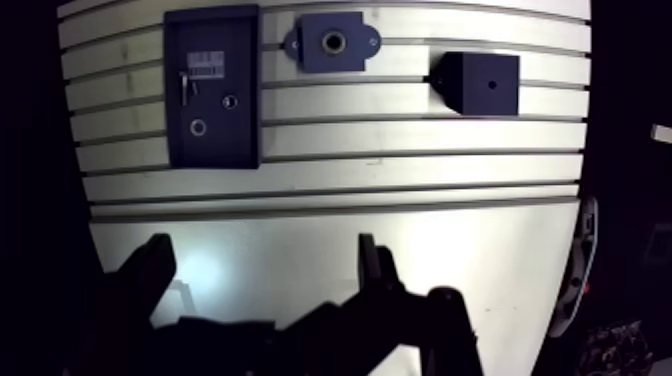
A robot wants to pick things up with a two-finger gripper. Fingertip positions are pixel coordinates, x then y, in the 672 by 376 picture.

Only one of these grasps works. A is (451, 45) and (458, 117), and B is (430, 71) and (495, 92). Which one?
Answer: A

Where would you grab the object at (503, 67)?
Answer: [[474, 117], [475, 46]]

